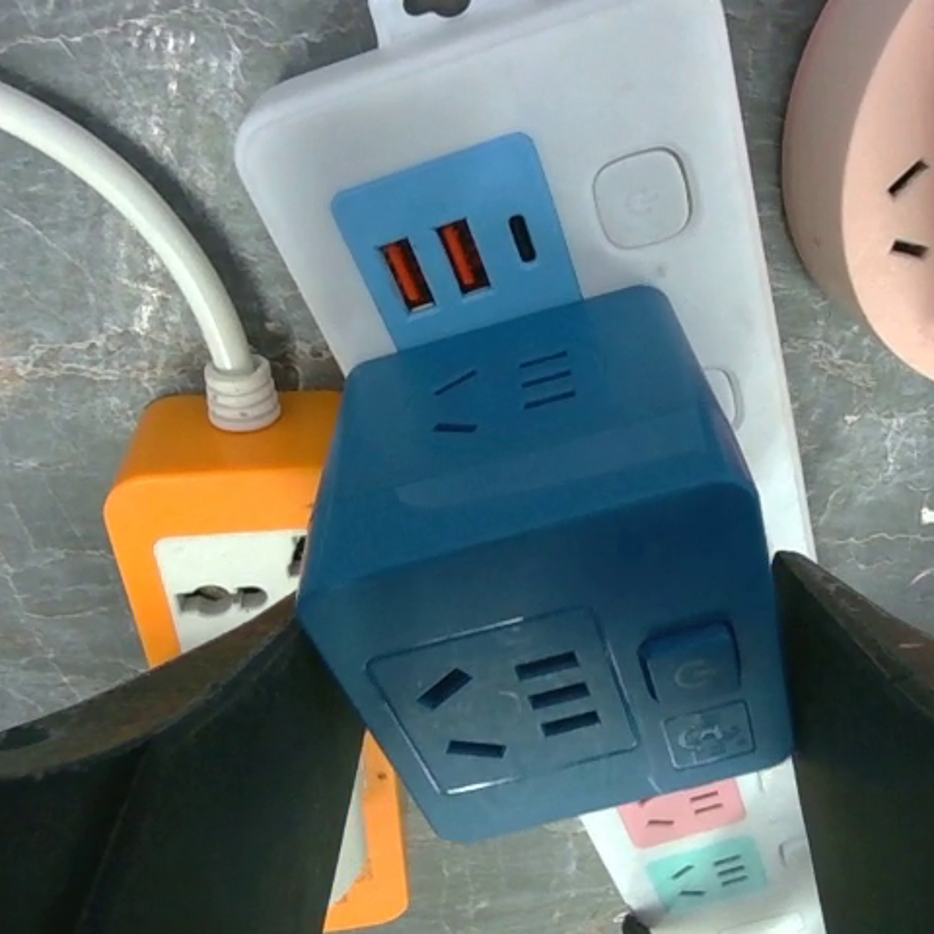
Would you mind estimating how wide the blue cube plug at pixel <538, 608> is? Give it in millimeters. Approx. 58 mm
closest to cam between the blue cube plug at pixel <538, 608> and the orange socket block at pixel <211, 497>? The blue cube plug
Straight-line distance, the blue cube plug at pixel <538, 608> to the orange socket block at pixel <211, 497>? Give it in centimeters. Approx. 8.2 cm
